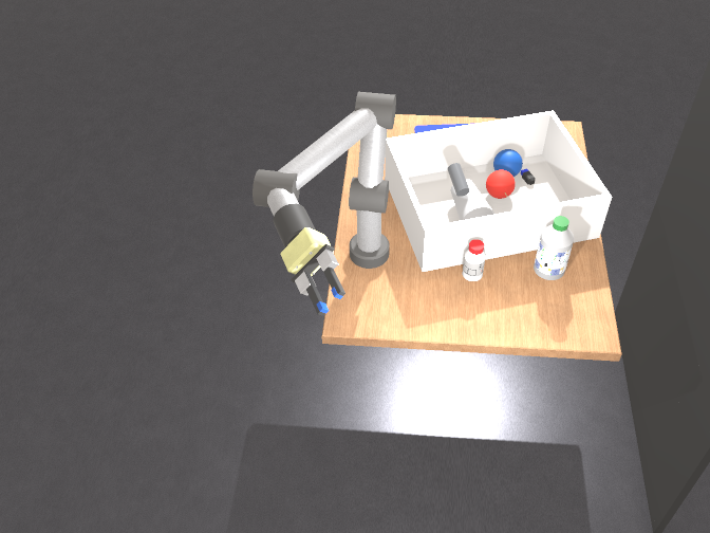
Can you measure the cylinder at (459, 180) to the bottle at (554, 250)? Measure in meters.
Answer: 0.26 metres
For this photo, is the point at (319, 298) or the ball at (508, 162) closer to the camera?
Answer: the point at (319, 298)
How much further away from here is the point at (71, 423) than the bottle at (554, 250)? Measure in meters.
Answer: 0.73 metres
What's the camera depth reading for the cylinder at (459, 180)? Measure in meters.
Answer: 1.66 metres
